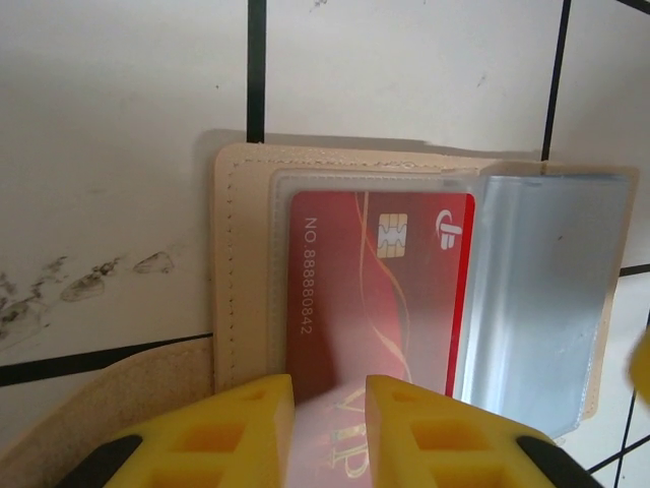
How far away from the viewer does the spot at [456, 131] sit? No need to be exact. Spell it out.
Four inches.
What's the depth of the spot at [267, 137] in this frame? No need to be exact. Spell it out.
Three inches.
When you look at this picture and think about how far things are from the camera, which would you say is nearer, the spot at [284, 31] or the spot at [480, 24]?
The spot at [284, 31].
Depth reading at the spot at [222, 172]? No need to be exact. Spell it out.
Three inches.
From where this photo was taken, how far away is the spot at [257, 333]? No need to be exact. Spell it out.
Four inches.
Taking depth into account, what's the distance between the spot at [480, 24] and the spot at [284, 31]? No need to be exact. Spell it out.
Two inches.
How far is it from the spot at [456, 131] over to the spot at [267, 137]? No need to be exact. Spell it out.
Two inches.
